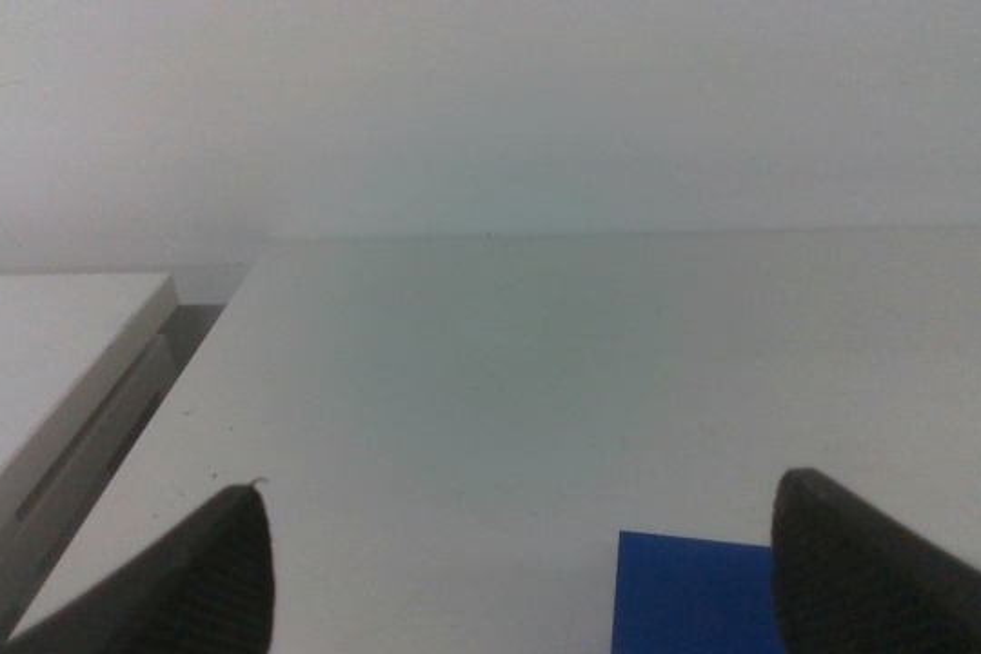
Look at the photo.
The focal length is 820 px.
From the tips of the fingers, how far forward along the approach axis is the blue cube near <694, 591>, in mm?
117

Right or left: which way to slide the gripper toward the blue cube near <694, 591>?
right

